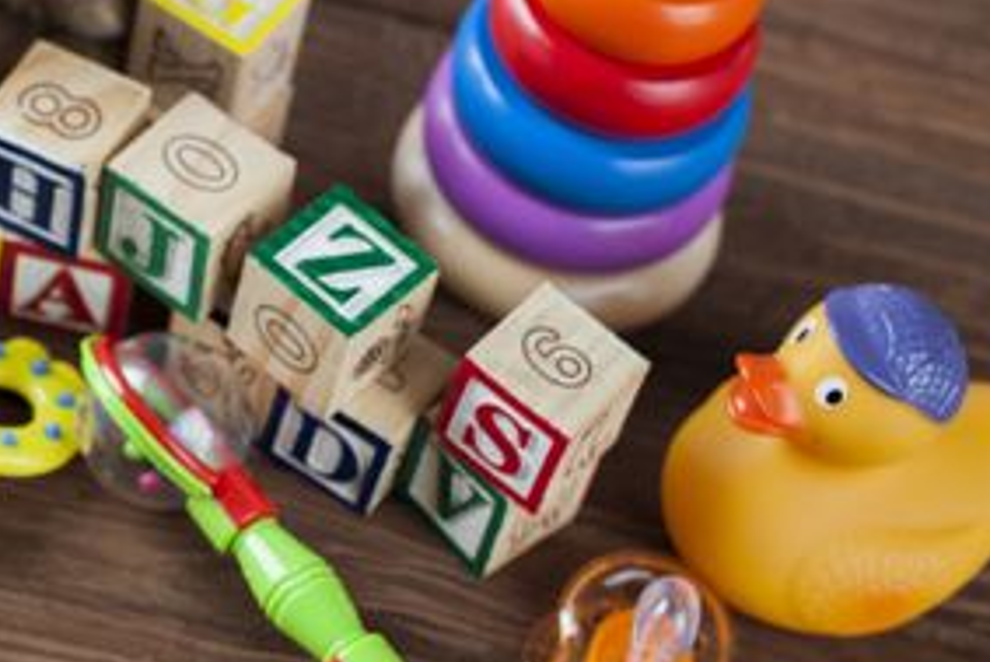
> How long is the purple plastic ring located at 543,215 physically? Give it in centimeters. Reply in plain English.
The real-world length of the purple plastic ring located at 543,215 comes to approximately 6 cm.
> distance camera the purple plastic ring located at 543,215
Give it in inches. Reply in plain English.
The camera sees the purple plastic ring located at 543,215 at a depth of 34 in.
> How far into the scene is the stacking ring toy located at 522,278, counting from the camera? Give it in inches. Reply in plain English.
The depth of the stacking ring toy located at 522,278 is 35 in.
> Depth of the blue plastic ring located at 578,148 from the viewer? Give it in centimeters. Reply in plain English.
From where the picture was taken, the blue plastic ring located at 578,148 is about 85 cm away.
